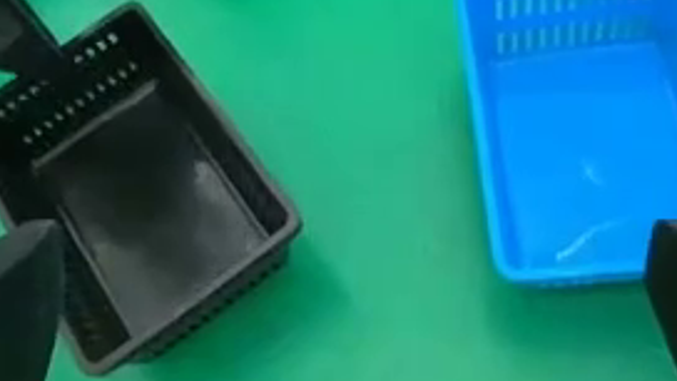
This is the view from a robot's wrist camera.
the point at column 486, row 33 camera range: 41.2 cm.
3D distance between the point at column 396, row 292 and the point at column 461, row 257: 3.5 cm.
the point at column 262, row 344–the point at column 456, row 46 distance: 19.0 cm.
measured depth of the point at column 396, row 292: 39.0 cm.
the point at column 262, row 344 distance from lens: 38.9 cm.
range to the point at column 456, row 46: 44.2 cm.
